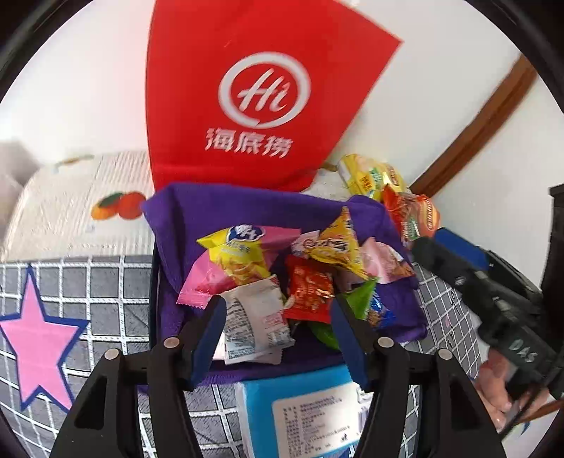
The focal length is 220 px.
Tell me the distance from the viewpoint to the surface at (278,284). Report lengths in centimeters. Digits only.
19.3
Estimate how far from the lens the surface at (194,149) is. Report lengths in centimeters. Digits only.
21.2
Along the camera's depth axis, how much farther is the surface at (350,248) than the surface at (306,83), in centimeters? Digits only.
5.7
